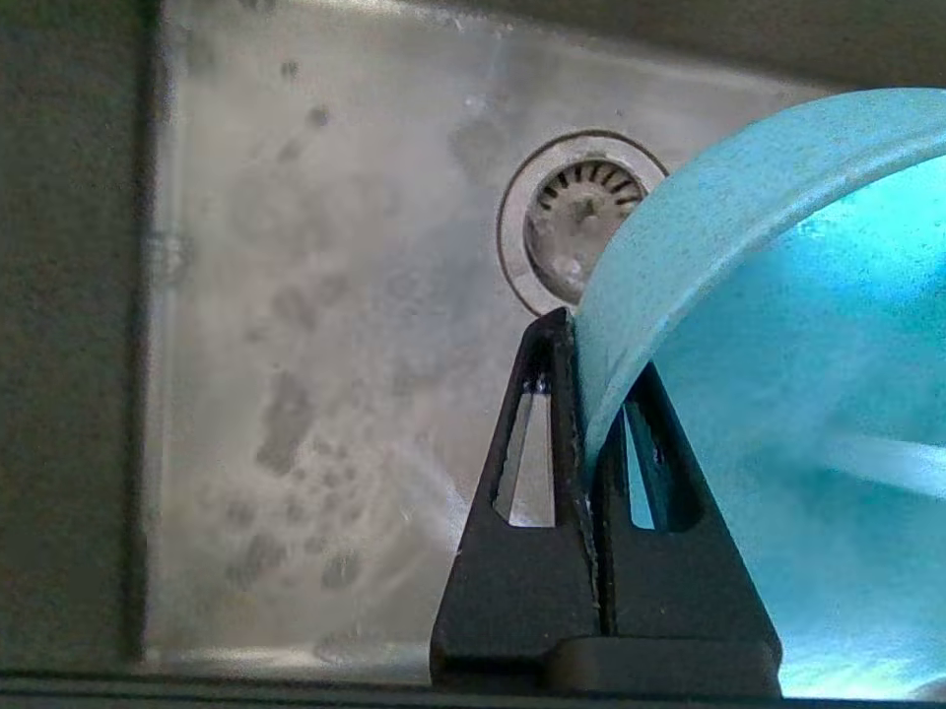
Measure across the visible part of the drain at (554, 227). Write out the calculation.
Physical span ≈ 10.8 cm
Endpoints: (513, 288), (617, 136)
Span in the image = √((617 - 513)² + (288 - 136)²) = 184 px
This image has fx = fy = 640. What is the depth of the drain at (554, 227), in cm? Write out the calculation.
Distance from the camera = focal length · physical span / span in the image = 640 · 10.8 / 184 = 37.6 cm
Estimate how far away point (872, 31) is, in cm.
32.3
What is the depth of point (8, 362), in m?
0.21
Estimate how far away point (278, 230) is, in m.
0.34
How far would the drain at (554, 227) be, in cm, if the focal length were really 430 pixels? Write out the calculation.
Distance from the camera = focal length · physical span / span in the image = 430 · 10.8 / 184 = 25.2 cm
